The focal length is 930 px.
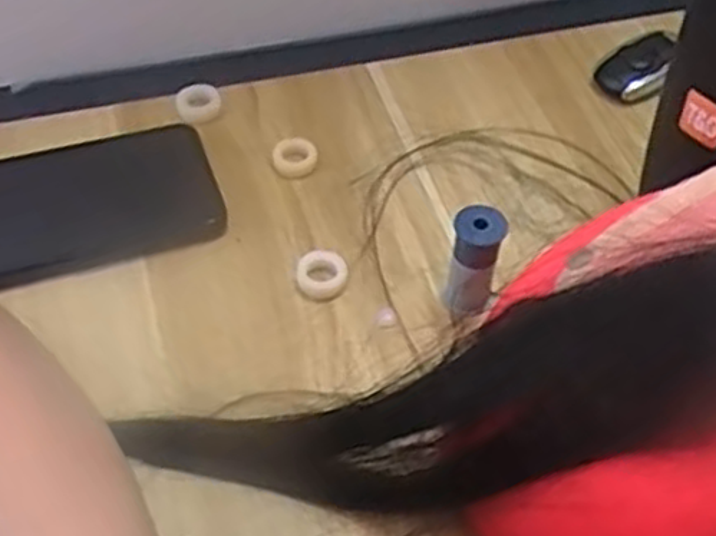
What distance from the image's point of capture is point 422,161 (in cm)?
48.2

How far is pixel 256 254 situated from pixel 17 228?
131 mm

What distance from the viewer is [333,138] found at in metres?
0.485

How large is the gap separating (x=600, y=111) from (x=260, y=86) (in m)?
0.189

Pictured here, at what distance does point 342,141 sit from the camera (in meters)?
0.484

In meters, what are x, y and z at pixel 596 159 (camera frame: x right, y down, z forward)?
(0.128, -0.058, 0.495)

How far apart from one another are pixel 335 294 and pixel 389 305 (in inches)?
1.00

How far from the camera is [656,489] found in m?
0.267

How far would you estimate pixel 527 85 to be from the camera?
0.513 m

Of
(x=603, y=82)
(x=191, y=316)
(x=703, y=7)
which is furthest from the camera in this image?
(x=603, y=82)

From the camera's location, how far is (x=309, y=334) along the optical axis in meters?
0.411

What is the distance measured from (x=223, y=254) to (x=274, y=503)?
0.133m

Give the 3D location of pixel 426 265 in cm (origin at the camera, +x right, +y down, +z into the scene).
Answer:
(3.3, -0.1, 44.0)

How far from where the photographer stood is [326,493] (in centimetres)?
34.8

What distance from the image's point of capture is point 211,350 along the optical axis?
0.402 m

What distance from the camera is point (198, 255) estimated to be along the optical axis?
438mm

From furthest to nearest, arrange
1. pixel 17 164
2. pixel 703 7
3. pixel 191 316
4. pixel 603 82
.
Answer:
pixel 603 82
pixel 17 164
pixel 191 316
pixel 703 7

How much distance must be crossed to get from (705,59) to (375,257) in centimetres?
16.8

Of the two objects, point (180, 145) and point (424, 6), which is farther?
point (424, 6)

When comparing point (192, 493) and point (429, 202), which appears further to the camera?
point (429, 202)

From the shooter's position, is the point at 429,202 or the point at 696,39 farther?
the point at 429,202

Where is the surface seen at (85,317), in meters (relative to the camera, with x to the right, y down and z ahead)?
(-0.122, 0.022, 0.415)

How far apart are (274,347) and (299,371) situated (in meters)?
0.017
